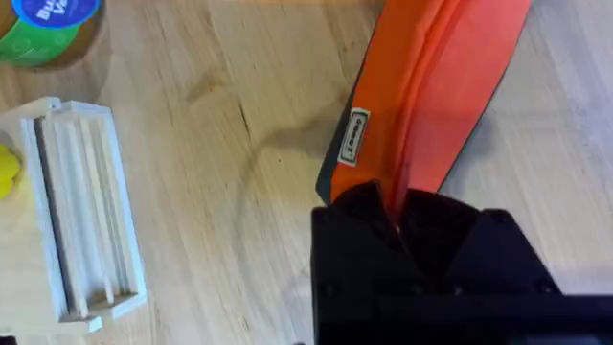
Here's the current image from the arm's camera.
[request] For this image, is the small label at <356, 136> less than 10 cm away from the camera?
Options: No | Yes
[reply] No
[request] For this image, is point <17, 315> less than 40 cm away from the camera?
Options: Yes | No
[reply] Yes
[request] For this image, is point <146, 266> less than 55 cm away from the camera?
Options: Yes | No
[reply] Yes
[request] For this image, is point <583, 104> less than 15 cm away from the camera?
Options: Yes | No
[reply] No
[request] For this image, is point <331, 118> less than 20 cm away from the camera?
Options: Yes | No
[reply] No
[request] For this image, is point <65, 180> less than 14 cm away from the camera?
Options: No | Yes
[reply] No
